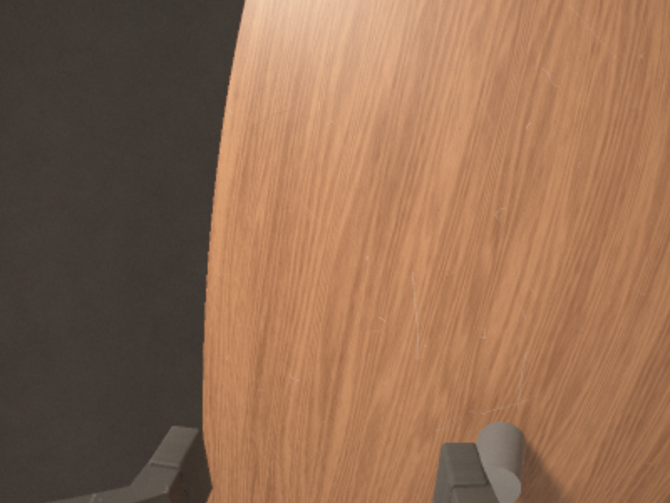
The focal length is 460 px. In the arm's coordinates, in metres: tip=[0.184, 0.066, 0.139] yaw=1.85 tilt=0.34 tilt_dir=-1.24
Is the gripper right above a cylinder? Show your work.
Cylinder: pixel (503, 458)
Spot straight below the gripper: (446, 286)
Offset right in the image ~ 0.051 m
Offset up in the image ~ -0.084 m
Image right, in the arm's axes = (cos(yaw), sin(yaw)) = (cos(1.85), sin(1.85)) = (-0.276, 0.961)
Image up, in the arm's axes = (-sin(yaw), cos(yaw)) = (-0.961, -0.276)
Move = offset right * image right + offset up * image up = 0.051 * (-0.276, 0.961) + (-0.084) * (-0.961, -0.276) = (0.067, 0.072) m
Target = tip + move = (0.184, 0.066) + (0.067, 0.072) = (0.251, 0.138) m
Length of the move = sqrt(0.067**2 + 0.072**2) = 0.098 m
Lined up (within 0.02 m)? 0.098 >= 0.02, so no
